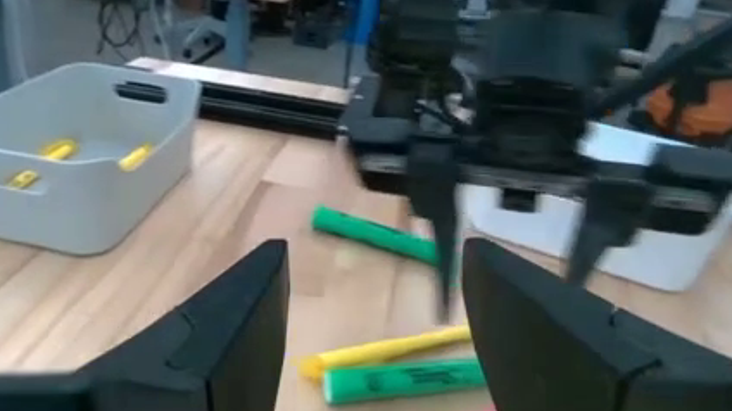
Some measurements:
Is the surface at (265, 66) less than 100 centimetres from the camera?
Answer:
no
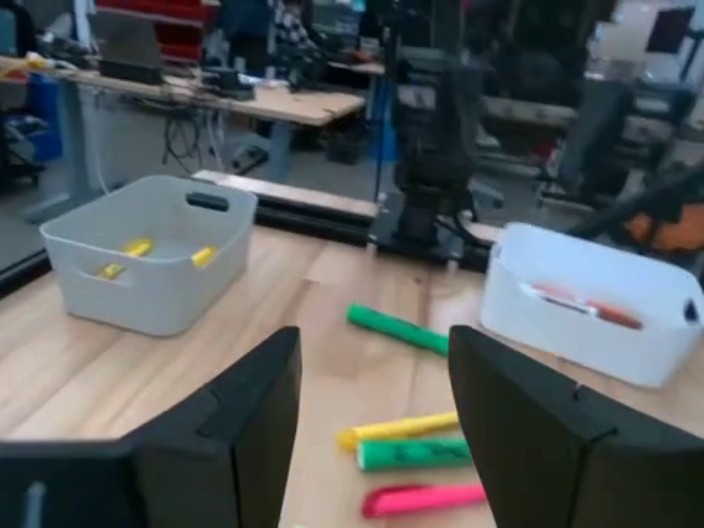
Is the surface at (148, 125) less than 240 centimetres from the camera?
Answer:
no
